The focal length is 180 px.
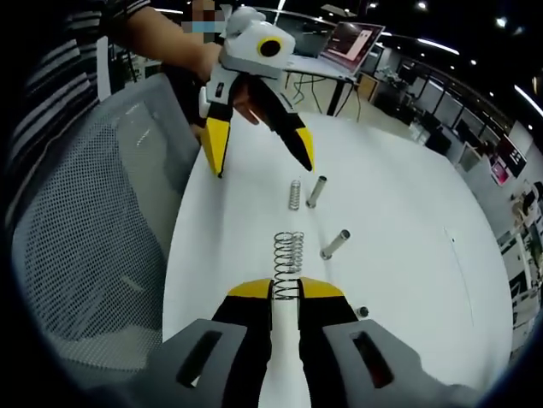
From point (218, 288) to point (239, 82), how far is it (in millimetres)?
234

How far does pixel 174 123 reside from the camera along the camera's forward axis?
0.266 metres

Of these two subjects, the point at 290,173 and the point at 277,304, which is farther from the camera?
the point at 290,173

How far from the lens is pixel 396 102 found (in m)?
3.417

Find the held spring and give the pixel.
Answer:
(289, 255)

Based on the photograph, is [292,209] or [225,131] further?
[292,209]

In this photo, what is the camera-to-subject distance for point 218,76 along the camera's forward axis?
5.76 inches

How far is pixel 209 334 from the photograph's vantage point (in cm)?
5.2

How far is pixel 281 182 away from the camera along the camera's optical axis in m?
0.302

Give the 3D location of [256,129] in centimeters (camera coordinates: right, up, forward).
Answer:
(-3.7, 17.6, 40.3)

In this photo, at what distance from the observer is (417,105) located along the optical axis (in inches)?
122.29

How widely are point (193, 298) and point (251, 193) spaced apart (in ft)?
0.565

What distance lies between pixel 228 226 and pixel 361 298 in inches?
7.91

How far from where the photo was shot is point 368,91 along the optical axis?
3.622 m

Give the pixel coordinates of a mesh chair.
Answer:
[93,212]

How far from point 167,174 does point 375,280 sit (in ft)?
1.154

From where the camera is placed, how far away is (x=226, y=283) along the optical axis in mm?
188

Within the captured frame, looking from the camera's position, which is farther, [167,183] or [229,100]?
[167,183]

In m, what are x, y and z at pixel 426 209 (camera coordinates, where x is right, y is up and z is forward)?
(0.385, -0.015, 0.330)
